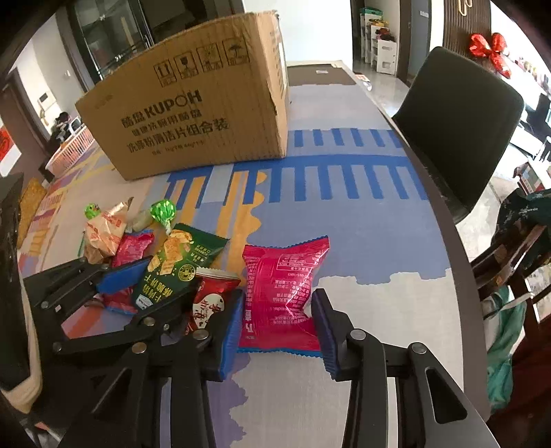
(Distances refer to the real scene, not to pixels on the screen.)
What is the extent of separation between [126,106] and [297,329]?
24.4 cm

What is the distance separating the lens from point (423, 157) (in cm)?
51.7

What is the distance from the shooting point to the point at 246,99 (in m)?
0.15

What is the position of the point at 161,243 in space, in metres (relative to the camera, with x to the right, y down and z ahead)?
(-0.112, 0.006, 0.180)

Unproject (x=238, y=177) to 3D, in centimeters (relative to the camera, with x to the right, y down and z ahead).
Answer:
(-4.1, -6.0, 20.8)

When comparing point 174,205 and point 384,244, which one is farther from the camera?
point 174,205

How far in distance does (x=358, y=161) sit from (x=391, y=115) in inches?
77.79

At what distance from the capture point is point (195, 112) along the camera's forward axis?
158 mm

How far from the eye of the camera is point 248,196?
7.57 inches

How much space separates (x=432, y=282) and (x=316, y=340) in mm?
101

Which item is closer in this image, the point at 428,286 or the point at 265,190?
the point at 428,286

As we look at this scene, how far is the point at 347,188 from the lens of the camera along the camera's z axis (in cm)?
18.1

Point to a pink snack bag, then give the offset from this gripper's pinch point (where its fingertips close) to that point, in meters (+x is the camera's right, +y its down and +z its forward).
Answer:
(282, 289), offset (0.001, -0.009, -0.022)

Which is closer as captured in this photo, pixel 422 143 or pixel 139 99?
pixel 139 99

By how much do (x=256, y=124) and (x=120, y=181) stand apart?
0.24 m

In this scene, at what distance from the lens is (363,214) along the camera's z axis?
165 millimetres

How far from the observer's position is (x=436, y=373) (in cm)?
4.8

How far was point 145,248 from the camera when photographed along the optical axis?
0.17 metres

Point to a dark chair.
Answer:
(458, 124)
